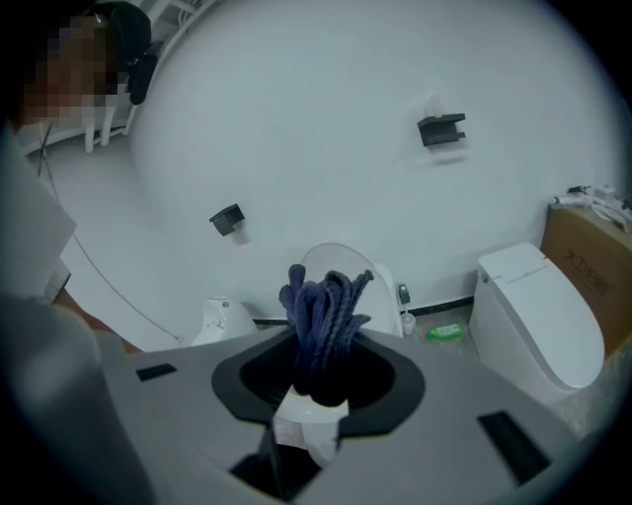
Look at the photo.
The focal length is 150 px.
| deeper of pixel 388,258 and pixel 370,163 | pixel 388,258 |
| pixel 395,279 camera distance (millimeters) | 794 |
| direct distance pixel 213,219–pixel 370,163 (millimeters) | 862 |
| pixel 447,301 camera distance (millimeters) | 778 |
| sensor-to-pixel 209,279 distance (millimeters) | 1283 |
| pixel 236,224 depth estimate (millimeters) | 862 |
